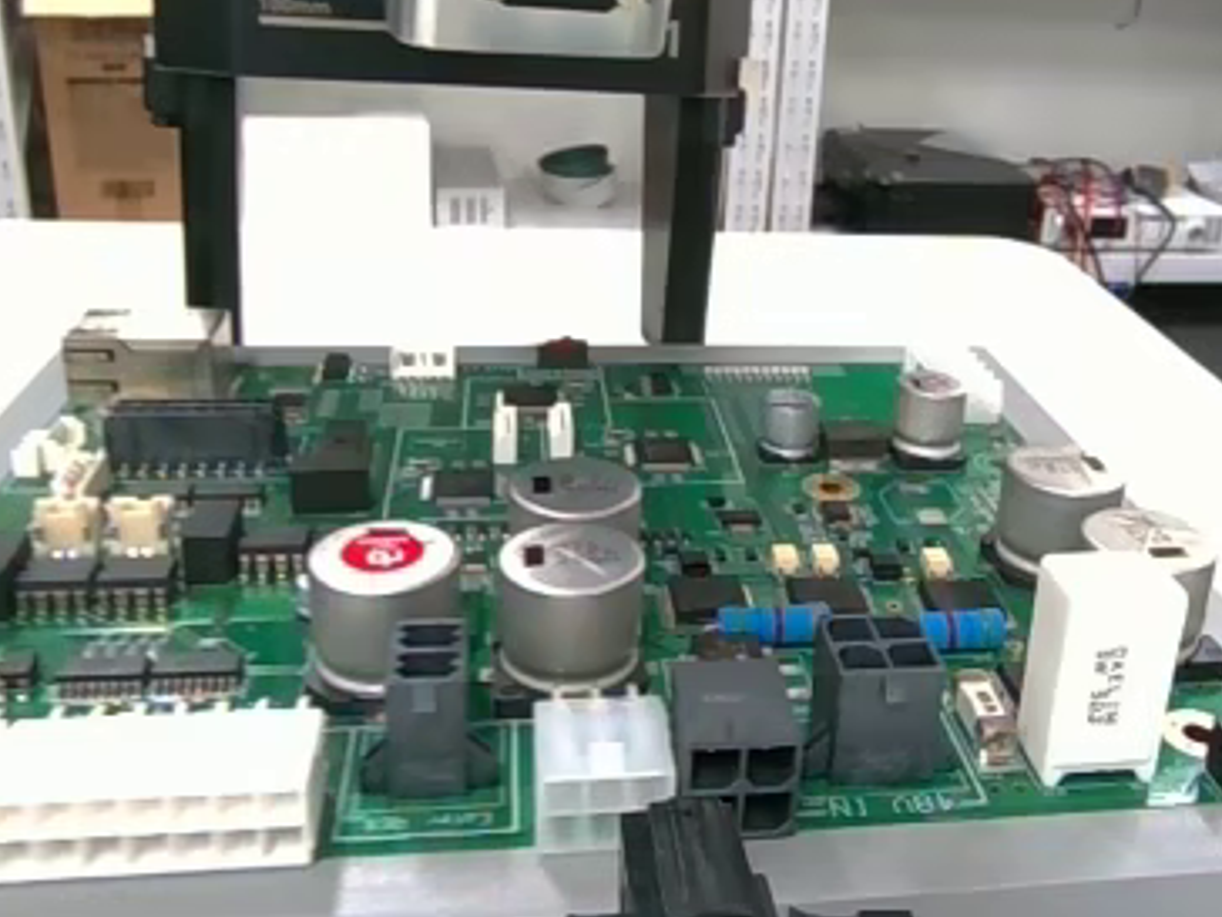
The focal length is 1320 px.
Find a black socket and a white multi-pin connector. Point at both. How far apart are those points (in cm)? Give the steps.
Black socket: pixel (736, 727), depth: about 14.9 cm
White multi-pin connector: pixel (119, 791), depth: about 13.8 cm
Offset in the image plane: about 6.5 cm
Depth offset = 14.9 - 13.8 = 1.1 cm
Total distance = sqrt(offset in the image plane^2 + depth offset^2) = sqrt(6.5^2 + 1.1^2) = 6.6 cm
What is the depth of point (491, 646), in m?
0.179
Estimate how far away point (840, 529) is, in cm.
21.4
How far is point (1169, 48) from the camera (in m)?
3.050
